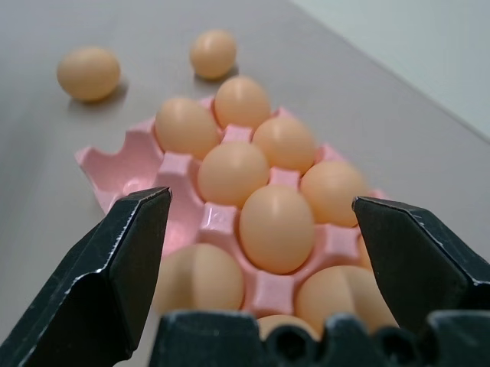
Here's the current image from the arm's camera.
the egg at x=89, y=72 span across: 5 cm.
